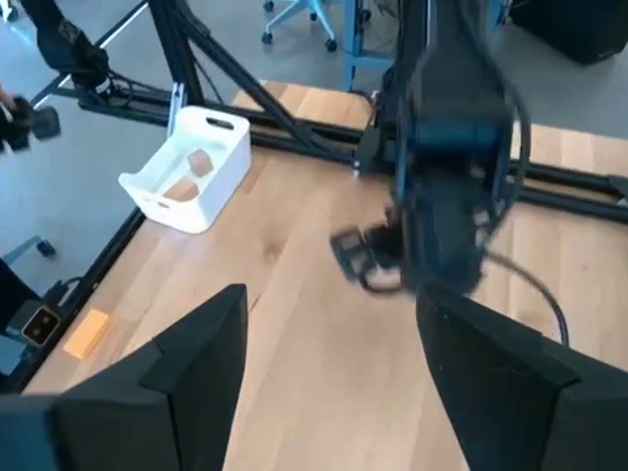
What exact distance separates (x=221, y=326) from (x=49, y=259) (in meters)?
1.766

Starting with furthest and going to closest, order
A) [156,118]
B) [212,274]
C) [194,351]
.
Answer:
[156,118], [212,274], [194,351]

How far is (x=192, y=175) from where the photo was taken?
0.696 metres

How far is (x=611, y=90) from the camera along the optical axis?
219.6 cm

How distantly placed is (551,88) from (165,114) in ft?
7.052

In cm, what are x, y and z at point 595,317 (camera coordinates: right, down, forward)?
(36.7, 10.7, 55.8)

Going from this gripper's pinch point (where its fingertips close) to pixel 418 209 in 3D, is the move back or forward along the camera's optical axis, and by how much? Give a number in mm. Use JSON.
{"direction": "forward", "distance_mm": 229}

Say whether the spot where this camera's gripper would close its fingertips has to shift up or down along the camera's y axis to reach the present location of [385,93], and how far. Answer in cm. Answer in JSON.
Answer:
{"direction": "up", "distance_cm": 22.5}

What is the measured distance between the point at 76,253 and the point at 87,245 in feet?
0.152

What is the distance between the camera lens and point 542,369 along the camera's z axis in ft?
0.213

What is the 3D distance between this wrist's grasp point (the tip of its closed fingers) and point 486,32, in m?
0.292

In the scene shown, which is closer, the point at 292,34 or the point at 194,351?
the point at 194,351

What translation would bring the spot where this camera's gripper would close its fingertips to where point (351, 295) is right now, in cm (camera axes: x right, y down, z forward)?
(4.4, 6.3, 47.6)

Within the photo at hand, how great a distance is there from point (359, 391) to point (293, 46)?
2489 millimetres

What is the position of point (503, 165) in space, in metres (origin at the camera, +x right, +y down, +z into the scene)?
(0.144, -0.053, 0.326)

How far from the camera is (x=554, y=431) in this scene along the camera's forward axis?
0.063 m

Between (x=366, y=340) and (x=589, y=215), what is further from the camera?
(x=589, y=215)

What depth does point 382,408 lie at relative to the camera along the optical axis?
19.51 inches

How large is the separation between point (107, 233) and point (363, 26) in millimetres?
1496

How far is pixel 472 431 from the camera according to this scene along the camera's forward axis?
87 millimetres

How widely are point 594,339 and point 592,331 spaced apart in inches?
0.41

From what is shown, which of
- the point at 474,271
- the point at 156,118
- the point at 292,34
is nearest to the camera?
the point at 474,271

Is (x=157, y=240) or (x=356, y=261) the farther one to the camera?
(x=157, y=240)

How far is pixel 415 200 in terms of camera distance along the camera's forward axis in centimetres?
34.0

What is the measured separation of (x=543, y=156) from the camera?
72.6cm

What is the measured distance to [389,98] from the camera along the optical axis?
60.7cm

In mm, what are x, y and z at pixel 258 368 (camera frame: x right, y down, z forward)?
(-70, 167, 527)
